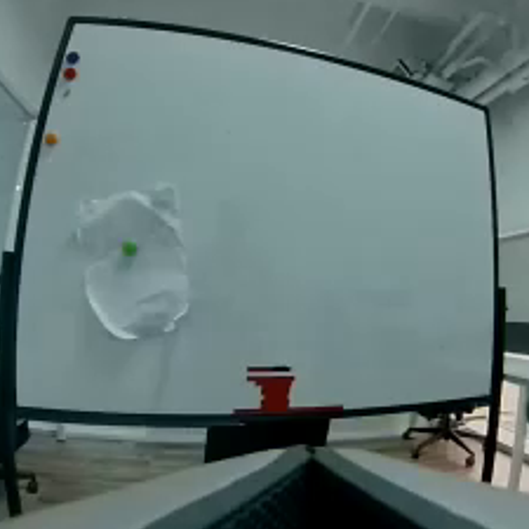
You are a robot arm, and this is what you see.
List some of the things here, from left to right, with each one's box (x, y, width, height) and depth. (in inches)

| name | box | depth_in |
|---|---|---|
| whiteboard | [12, 19, 484, 404] | 32.3 |
| crumpled white paper | [75, 183, 115, 158] | 26.5 |
| red plastic object | [247, 374, 49, 40] | 29.3 |
| black office chair | [402, 409, 75, 59] | 105.0 |

